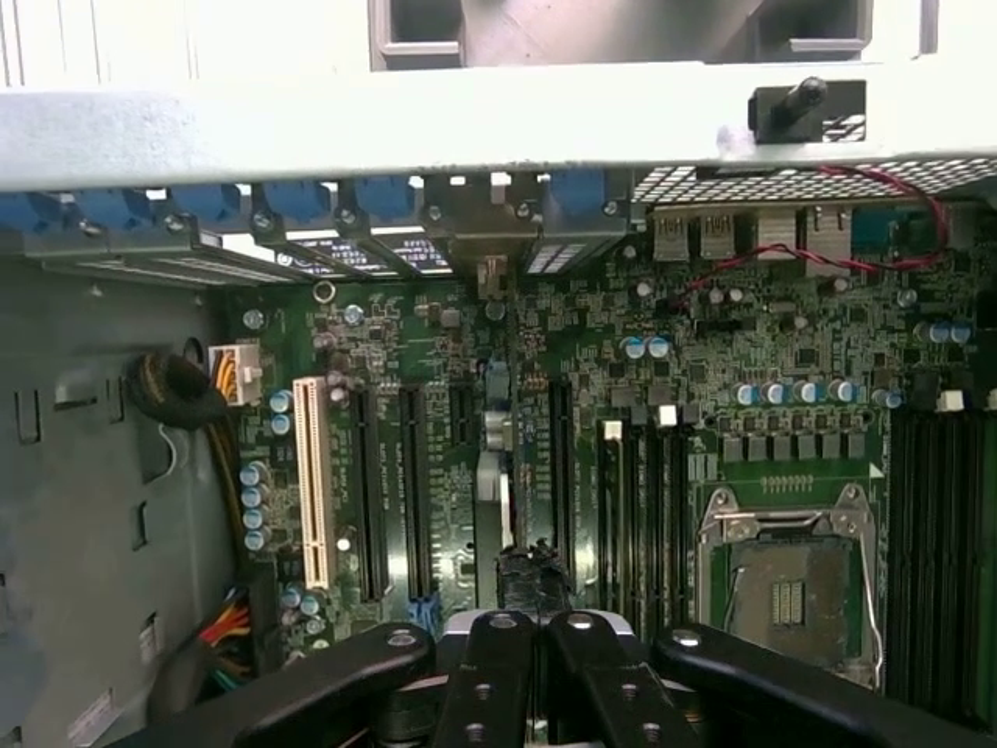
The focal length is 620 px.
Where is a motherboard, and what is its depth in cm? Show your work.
Location: (742, 452)
Opposite edges: (241, 460), (986, 471)
Apparent span = sqrt((986 - 241)**2 + (471 - 460)**2) = 745 px
Physical span ~ 31.4 cm
Distance = focal length * physical span / apparent span = 620 * 31.4 / 745 = 26.1 cm
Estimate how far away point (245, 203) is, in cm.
14.0
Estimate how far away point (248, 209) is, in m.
0.14
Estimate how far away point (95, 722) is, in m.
0.18
